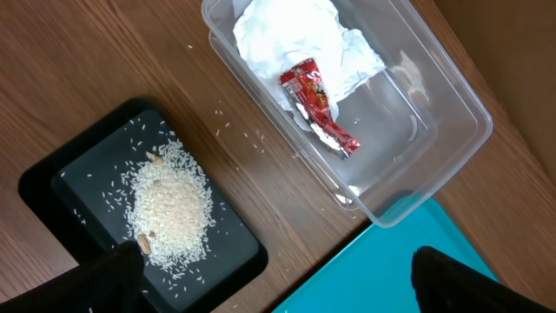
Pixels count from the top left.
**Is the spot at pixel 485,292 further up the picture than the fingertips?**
no

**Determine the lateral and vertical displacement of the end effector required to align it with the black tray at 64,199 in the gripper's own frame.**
left by 11.0 inches, down by 5.3 inches

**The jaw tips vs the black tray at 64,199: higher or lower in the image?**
lower

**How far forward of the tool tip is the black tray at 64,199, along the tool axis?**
9.1 inches

